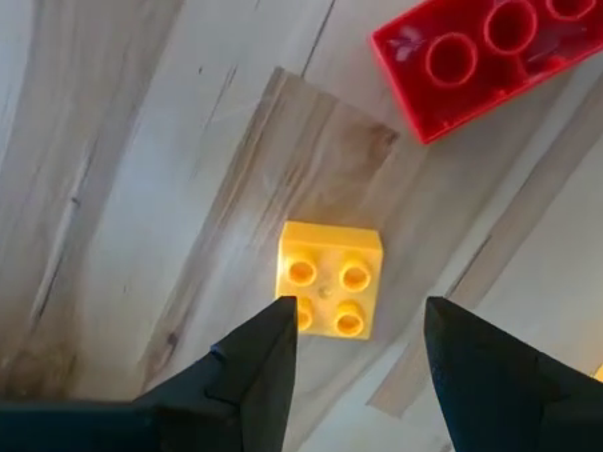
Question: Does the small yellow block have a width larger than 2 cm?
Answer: Yes.

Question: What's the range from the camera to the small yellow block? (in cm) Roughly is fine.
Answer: Roughly 14 cm.

